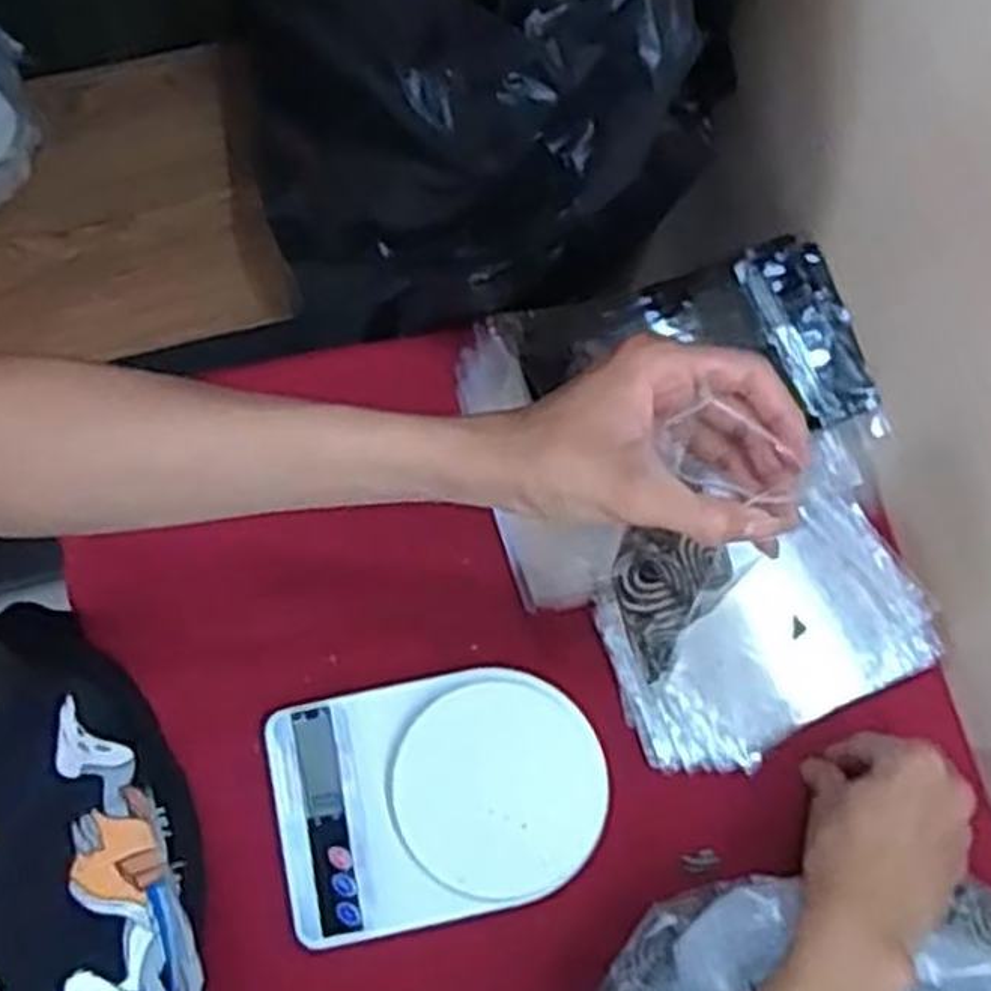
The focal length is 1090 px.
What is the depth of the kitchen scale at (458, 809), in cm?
60.9
